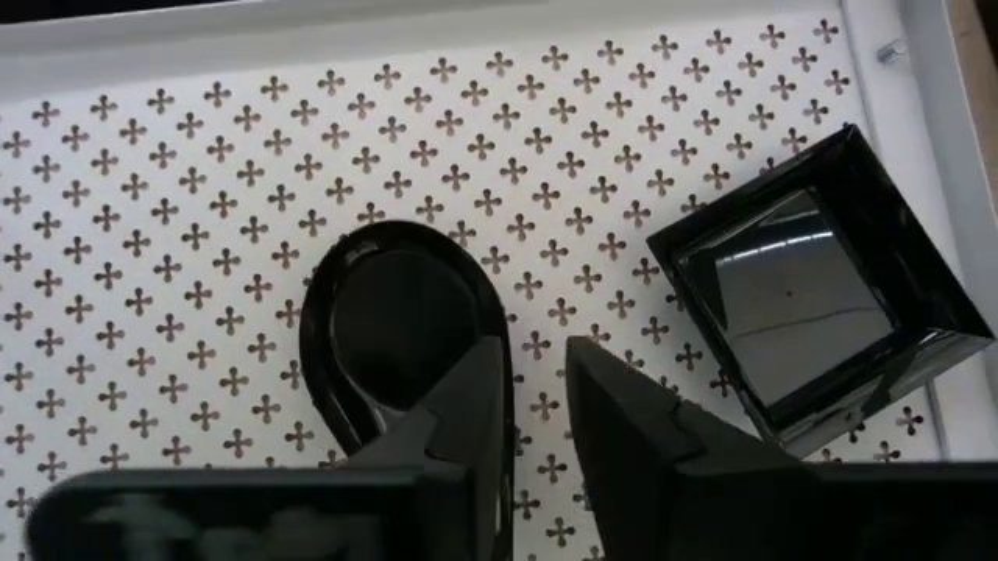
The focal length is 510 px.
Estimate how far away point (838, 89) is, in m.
0.145
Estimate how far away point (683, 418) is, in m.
0.069
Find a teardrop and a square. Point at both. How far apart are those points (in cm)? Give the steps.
Teardrop: pixel (396, 337), depth: about 13.2 cm
Square: pixel (819, 304), depth: about 13.3 cm
Gap across the image: about 11.1 cm
Depth gap = 13.3 - 13.2 = 0.1 cm
Straight-line distance = sqrt(gap across the image^2 + depth gap^2) = sqrt(11.1^2 + 0.1^2) = 11.1 cm
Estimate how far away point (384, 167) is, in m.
0.140
